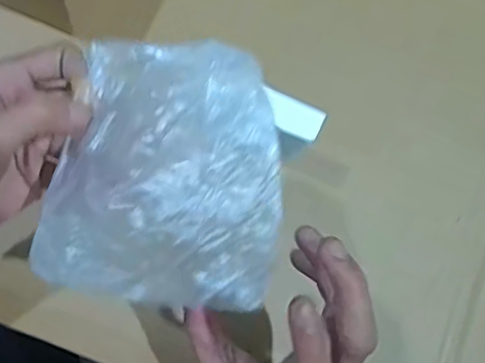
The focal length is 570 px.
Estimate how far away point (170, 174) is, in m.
0.251
